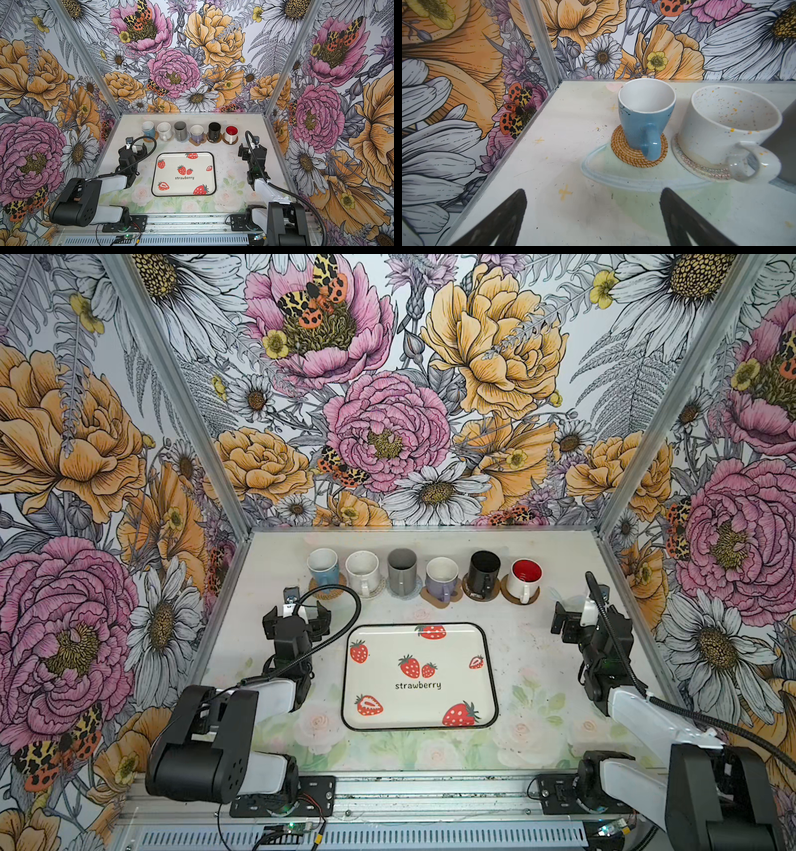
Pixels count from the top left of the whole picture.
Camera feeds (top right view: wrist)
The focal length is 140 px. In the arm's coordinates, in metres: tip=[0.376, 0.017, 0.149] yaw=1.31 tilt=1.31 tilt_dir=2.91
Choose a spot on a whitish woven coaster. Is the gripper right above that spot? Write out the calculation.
Whitish woven coaster: at (700, 170)
Spot straight below the gripper: (606, 240)
Error right in the image ≈ 0.159 m
Error up in the image ≈ 0.076 m
Image right, in the arm's axes = (cos(yaw), sin(yaw)) = (cos(1.31), sin(1.31)) = (0.258, 0.966)
Image up, in the arm's axes = (-sin(yaw), cos(yaw)) = (-0.966, 0.258)
Move = error right × image right + error up × image up = 0.159 × (0.258, 0.966) + 0.076 × (-0.966, 0.258) = (-0.032, 0.173) m
New position = tip + move = (0.376, 0.017) + (-0.032, 0.173) = (0.344, 0.190) m
Distance to move = √((-0.032)² + 0.173²) = 0.176 m
Lined up (within 0.02 m)? 0.176 ≥ 0.02, so no
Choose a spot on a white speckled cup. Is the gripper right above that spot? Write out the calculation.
White speckled cup: at (728, 131)
Spot straight below the gripper: (606, 240)
Error right in the image ≈ 0.153 m
Error up in the image ≈ 0.070 m
Image right, in the arm's axes = (cos(yaw), sin(yaw)) = (cos(1.31), sin(1.31)) = (0.258, 0.966)
Image up, in the arm's axes = (-sin(yaw), cos(yaw)) = (-0.966, 0.258)
Move = error right × image right + error up × image up = 0.153 × (0.258, 0.966) + 0.070 × (-0.966, 0.258) = (-0.028, 0.166) m
New position = tip + move = (0.376, 0.017) + (-0.028, 0.166) = (0.348, 0.183) m
Distance to move = √((-0.028)² + 0.166²) = 0.168 m
Lined up (within 0.02 m)? 0.168 ≥ 0.02, so no
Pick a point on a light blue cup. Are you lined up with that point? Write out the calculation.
Light blue cup: at (644, 119)
Spot straight below the gripper: (606, 240)
Error right in the image ≈ 0.066 m
Error up in the image ≈ 0.101 m
Image right, in the arm's axes = (cos(yaw), sin(yaw)) = (cos(1.31), sin(1.31)) = (0.258, 0.966)
Image up, in the arm's axes = (-sin(yaw), cos(yaw)) = (-0.966, 0.258)
Move = error right × image right + error up × image up = 0.066 × (0.258, 0.966) + 0.101 × (-0.966, 0.258) = (-0.081, 0.090) m
New position = tip + move = (0.376, 0.017) + (-0.081, 0.090) = (0.295, 0.107) m
Distance to move = √((-0.081)² + 0.090²) = 0.121 m
Lined up (within 0.02 m)? 0.121 ≥ 0.02, so no
